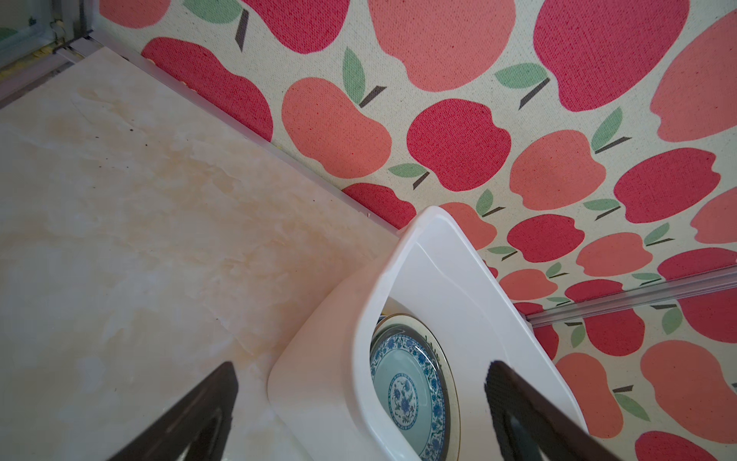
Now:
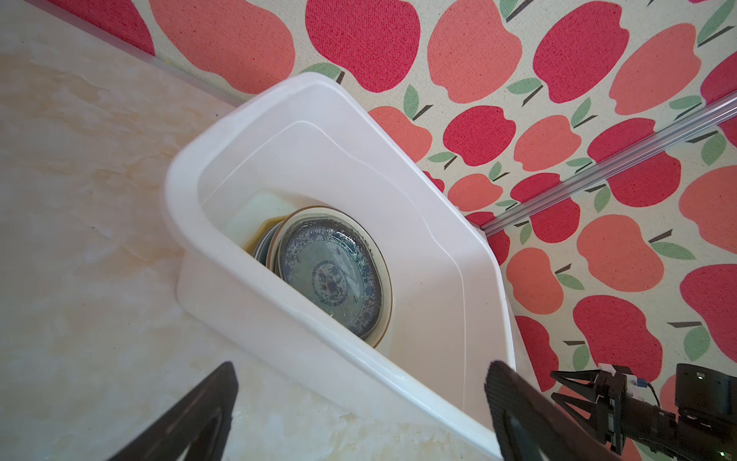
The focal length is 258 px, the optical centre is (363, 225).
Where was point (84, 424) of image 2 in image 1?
out of view
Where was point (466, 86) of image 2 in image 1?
[542, 197]
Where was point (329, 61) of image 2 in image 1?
[419, 163]
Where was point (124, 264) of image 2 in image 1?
[235, 359]
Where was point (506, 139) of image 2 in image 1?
[572, 245]
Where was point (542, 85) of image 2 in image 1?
[620, 206]
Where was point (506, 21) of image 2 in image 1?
[594, 152]
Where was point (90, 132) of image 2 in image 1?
[223, 222]
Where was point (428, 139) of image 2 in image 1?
[492, 233]
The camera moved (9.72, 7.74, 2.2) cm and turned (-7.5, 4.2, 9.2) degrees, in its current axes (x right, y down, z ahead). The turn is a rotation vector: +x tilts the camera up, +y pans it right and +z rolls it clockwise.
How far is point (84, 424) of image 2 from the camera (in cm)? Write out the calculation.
Match in image 1: out of view, so can't triangulate
Estimated depth ≈ 18.9 cm
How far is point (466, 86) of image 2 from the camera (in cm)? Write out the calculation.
Match in image 1: (542, 197)
Lens distortion: small, but non-square pixels can throw off triangulation
Estimated depth ≈ 48.7 cm
